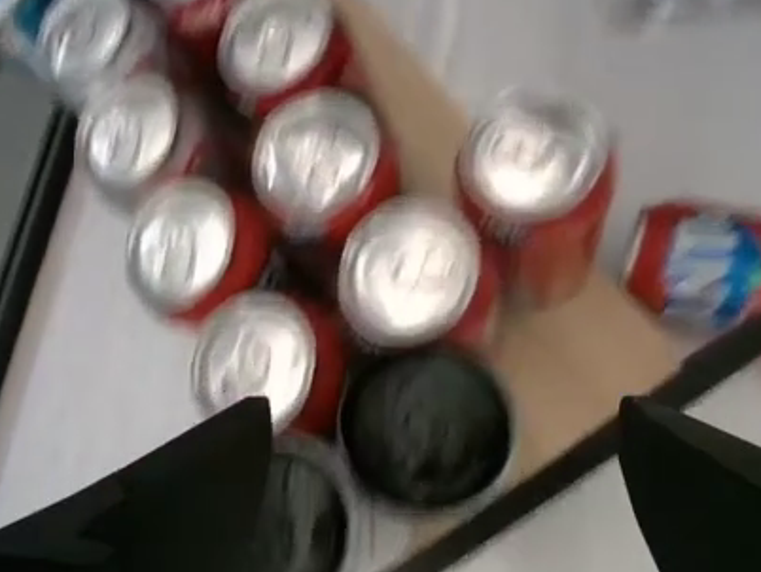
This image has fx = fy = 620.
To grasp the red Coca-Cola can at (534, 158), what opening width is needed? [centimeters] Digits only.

6.1

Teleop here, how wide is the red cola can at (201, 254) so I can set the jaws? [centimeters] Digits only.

6.3

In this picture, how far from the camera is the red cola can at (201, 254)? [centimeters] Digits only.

25.8

